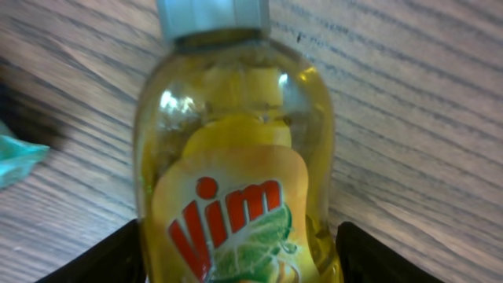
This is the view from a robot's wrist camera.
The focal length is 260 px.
1. If the gripper drifted off the teal packet seen at (21, 153) and ended up over the bottle seen at (234, 122), which way did it drift, right or left?
right
2. If horizontal pixel positions are counted from the image's right edge, is the teal packet seen at (21, 153)'s value larger or smaller than the gripper's?
larger
